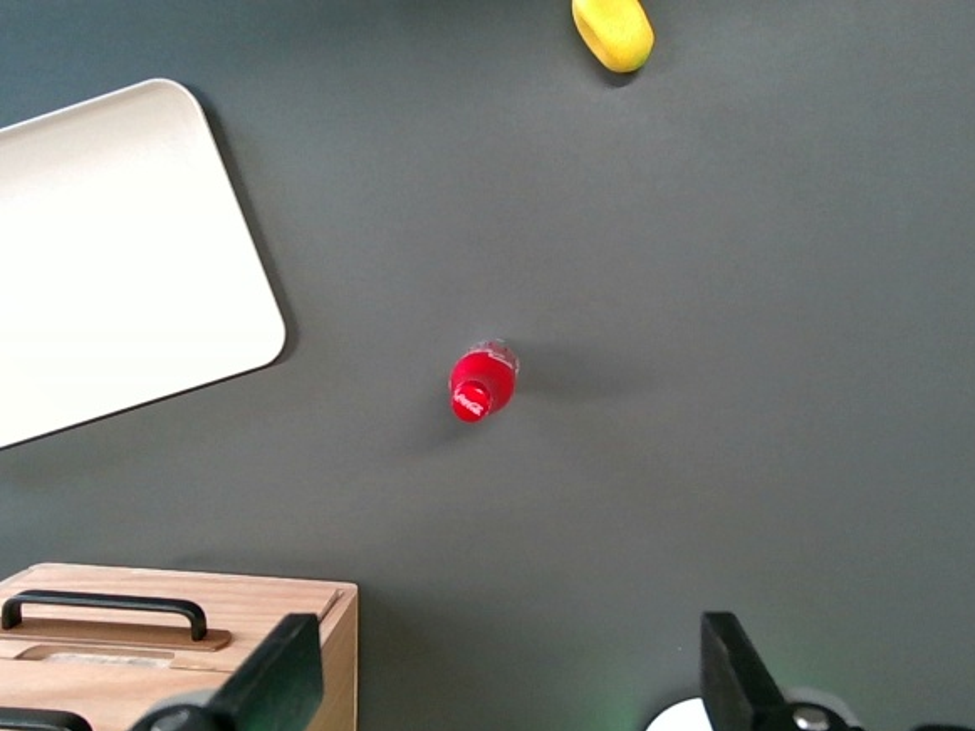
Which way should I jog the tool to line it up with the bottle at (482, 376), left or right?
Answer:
left
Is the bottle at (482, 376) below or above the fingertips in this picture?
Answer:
above
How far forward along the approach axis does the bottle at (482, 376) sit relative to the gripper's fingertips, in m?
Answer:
0.352 meters
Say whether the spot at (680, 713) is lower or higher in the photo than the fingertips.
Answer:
lower
